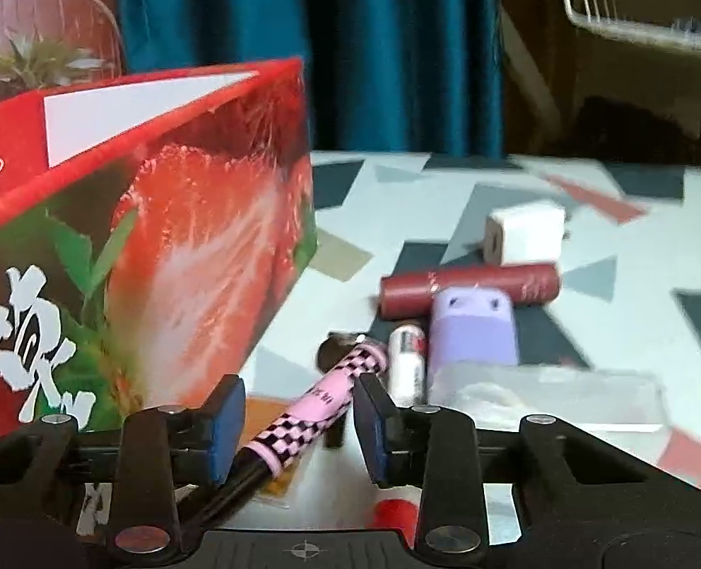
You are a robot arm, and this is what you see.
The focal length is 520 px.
Prompt: Where along the depth axis is pixel x=643, y=75, counting from the camera in millimeters?
Response: 901 millimetres

Prompt: Tell me the distance between pixel x=68, y=175 and pixel x=643, y=75. [millimeters]
Response: 1100 millimetres

Prompt: Quick one: depth of pixel x=673, y=58 in millimeters?
Response: 872 millimetres

Prompt: Looking at this photo, what's the depth of pixel x=84, y=61 in millimeters?
Response: 975 millimetres

Prompt: How far is pixel x=639, y=554 from where the picture was taken in millimeters?
Response: 52 millimetres

Prompt: Which sits closer to the camera, pixel x=68, y=175 or pixel x=670, y=337, in this frame?
Response: Pixel x=68, y=175

Prompt: Pixel x=496, y=80 is how far from the camera in millimeters?
Response: 675 millimetres

